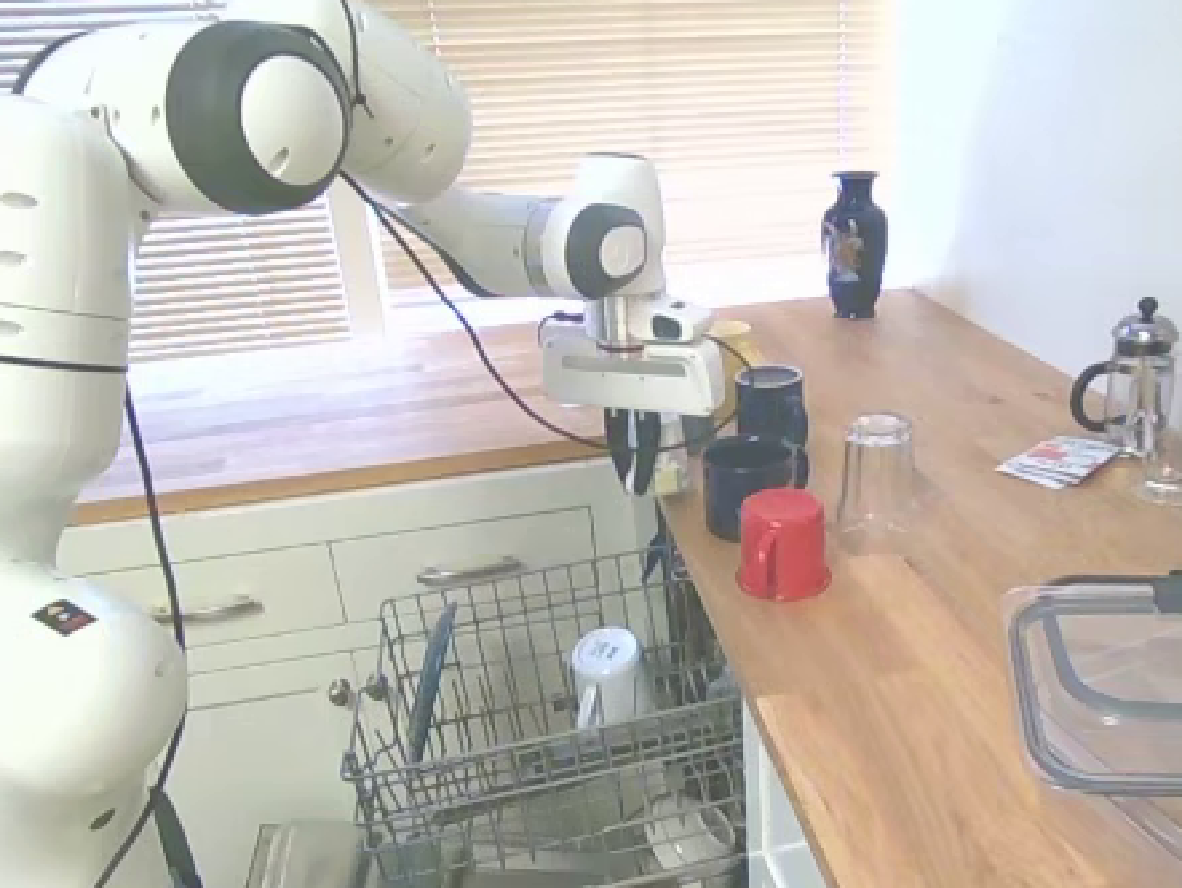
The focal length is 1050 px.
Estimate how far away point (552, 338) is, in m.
1.095
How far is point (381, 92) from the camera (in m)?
0.691
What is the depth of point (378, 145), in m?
0.714
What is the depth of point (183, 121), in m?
0.549
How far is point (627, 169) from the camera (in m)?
0.983
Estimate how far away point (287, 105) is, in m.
0.565
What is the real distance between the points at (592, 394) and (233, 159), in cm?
56.5
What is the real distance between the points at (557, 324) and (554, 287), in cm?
16.2
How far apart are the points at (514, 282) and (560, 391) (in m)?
0.177
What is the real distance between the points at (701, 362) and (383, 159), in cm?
39.1
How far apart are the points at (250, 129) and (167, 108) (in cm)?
4.3
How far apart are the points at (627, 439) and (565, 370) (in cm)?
9.7
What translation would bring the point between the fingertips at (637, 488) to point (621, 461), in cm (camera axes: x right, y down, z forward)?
-1.6, -2.9, -1.7
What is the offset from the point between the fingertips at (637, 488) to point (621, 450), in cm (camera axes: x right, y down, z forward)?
-1.6, -4.0, -2.1
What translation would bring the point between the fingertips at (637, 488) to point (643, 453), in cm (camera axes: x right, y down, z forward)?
0.7, -3.7, -3.1
